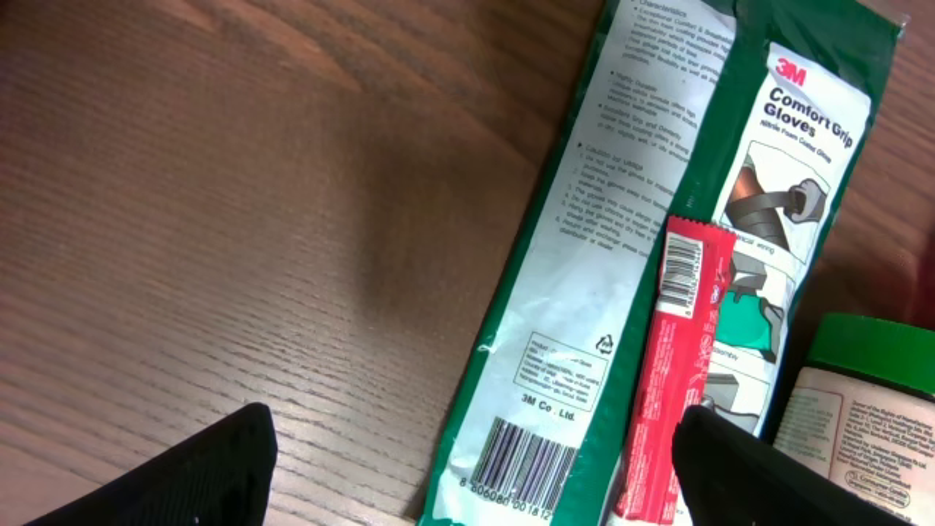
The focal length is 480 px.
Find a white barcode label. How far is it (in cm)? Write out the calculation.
Position in the image: (682, 253)
Endpoints: (674, 314), (685, 237)
Apparent size = sqrt((685 - 674)**2 + (314 - 237)**2) = 78 px
True size ~ 3.2 cm
Depth = focal length * true size / apparent size = 480 * 3.2 / 78 = 19.7 cm
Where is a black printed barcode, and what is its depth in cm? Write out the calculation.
Position in the image: (523, 465)
Endpoints: (484, 451), (564, 483)
Apparent size = sqrt((564 - 484)**2 + (483 - 451)**2) = 86 px
True size ~ 3.5 cm
Depth = focal length * true size / apparent size = 480 * 3.5 / 86 = 19.5 cm
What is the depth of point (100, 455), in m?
0.18
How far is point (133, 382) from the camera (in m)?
0.18
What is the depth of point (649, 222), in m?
0.19
